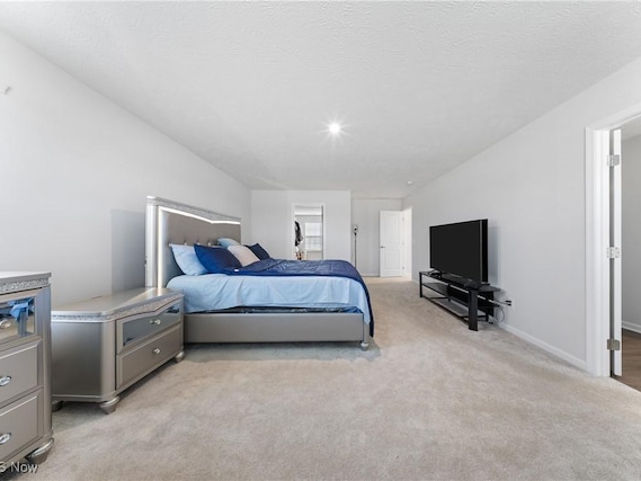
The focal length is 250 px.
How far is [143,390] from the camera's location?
187 cm

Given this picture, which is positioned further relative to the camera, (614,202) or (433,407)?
(614,202)

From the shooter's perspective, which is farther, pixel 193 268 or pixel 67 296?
pixel 193 268

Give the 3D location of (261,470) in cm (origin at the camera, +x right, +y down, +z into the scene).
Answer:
(-26, 107, 119)

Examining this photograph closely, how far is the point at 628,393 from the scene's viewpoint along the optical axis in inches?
63.1

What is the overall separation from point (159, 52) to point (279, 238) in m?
4.70

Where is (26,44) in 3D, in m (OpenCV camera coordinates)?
(-1.85, -1.24, 1.72)

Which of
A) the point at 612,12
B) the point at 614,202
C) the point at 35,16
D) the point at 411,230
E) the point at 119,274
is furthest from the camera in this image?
the point at 411,230

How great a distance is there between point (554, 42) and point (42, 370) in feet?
10.7

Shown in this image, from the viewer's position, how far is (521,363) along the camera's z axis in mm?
2065

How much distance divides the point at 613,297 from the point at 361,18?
2.72 m

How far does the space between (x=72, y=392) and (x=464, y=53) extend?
3185 mm

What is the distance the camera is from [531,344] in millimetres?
2445

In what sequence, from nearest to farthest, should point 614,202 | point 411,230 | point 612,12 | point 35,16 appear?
point 612,12 < point 35,16 < point 614,202 < point 411,230

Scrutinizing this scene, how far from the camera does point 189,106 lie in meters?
2.37

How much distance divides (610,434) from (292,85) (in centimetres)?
296

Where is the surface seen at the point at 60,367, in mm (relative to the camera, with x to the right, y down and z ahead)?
(-1546, 762, 1616)

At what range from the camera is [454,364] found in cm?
209

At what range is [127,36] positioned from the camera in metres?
1.57

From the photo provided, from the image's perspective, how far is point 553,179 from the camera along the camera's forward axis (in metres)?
2.21

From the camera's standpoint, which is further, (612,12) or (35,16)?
(35,16)

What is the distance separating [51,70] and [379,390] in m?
3.23

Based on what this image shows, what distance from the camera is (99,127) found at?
2.27 meters
